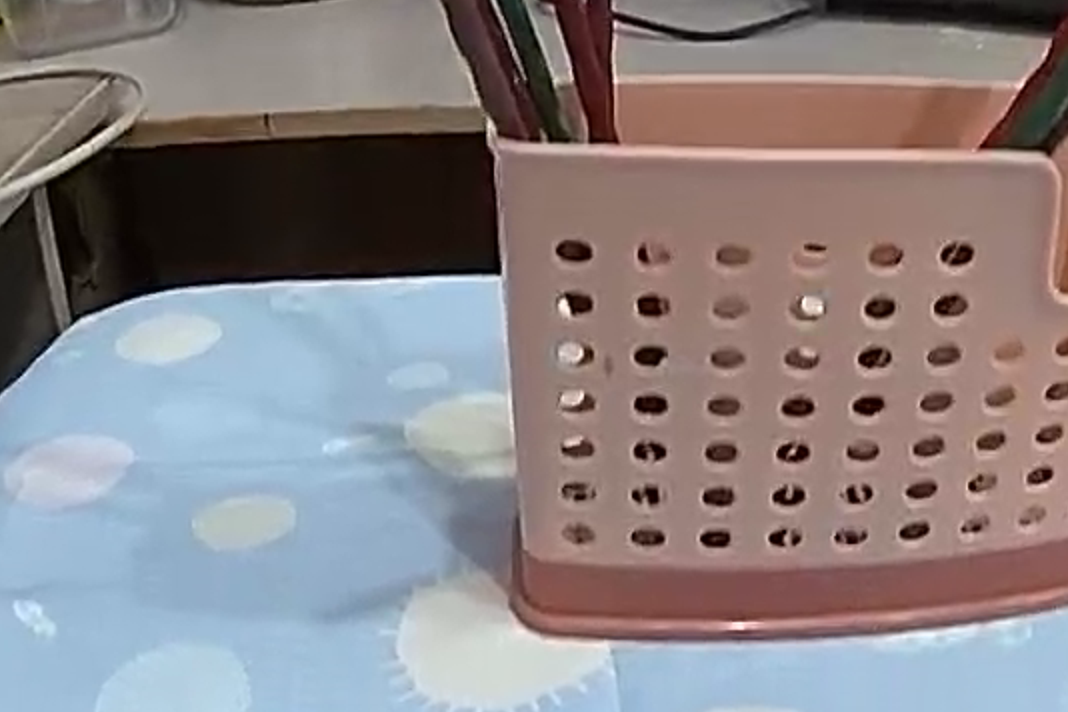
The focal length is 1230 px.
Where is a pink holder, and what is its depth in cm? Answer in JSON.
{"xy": [811, 389], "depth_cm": 31.1}
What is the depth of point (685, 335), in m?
0.30
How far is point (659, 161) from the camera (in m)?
0.28
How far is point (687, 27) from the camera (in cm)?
78.2
